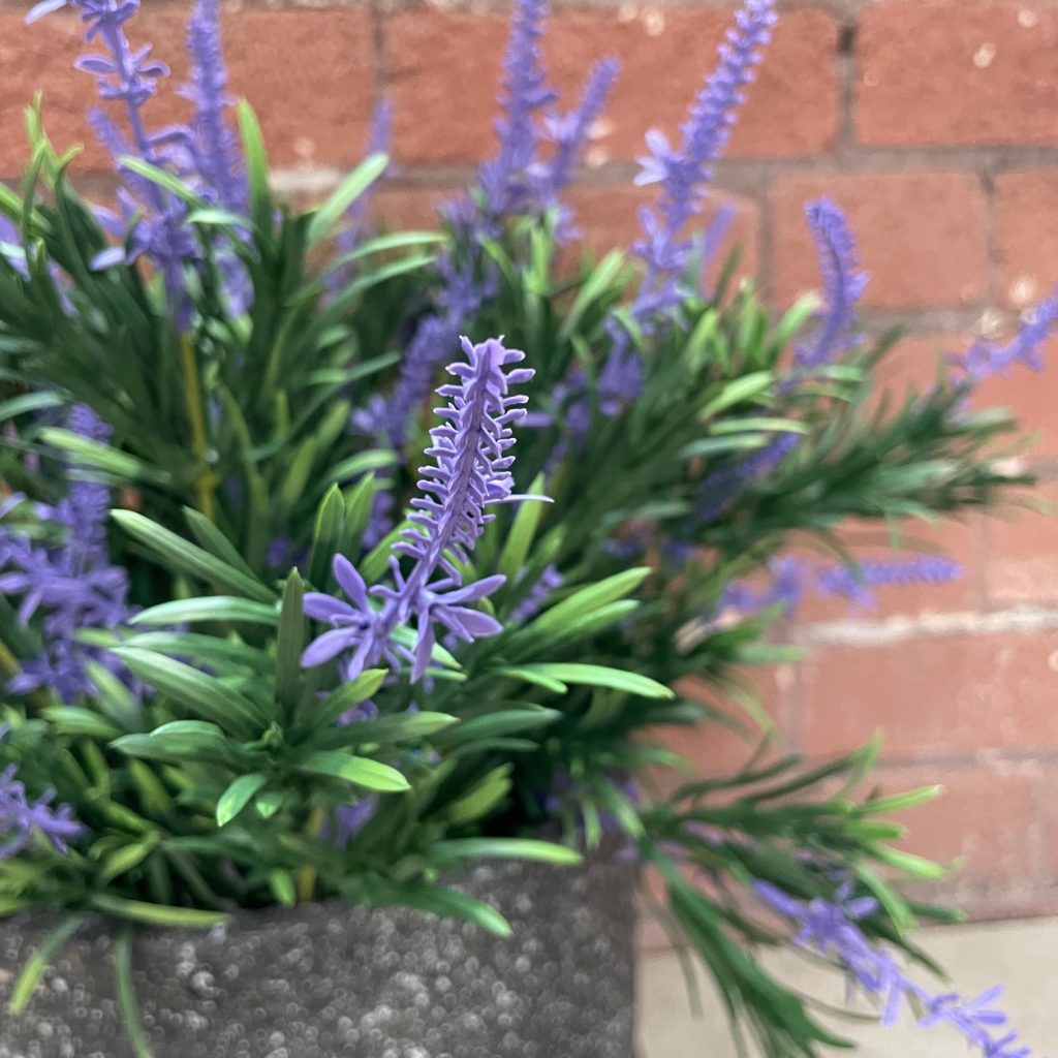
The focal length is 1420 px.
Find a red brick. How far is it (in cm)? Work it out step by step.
Pixel: (636, 95)
Opposite edges: (393, 80), (837, 80)
Size in the image = 837 − 393 = 444 px
Real size ≈ 20.6 cm
Depth = focal length × real size ÷ size in the image = 1420 × 20.6 ÷ 444 = 65.9 cm
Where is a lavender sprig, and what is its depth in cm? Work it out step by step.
Pixel: (435, 528)
Opposite edges: (352, 677), (518, 350)
Size in the image = √((518 − 352)² + (677 − 350)²) = 367 px
Real size ≈ 8.0 cm
Depth = focal length × real size ÷ size in the image = 1420 × 8.0 ÷ 367 = 31.0 cm
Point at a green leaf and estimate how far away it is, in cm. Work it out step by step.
Pixel: (599, 678)
Opposite edges: (520, 665), (674, 693)
Size in the image = √((674 − 520)² + (693 − 665)²) = 157 px
Real size ≈ 4.2 cm
Depth = focal length × real size ÷ size in the image = 1420 × 4.2 ÷ 157 = 38.0 cm
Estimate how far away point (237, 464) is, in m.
0.471
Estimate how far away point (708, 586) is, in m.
0.554
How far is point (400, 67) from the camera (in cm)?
64.9
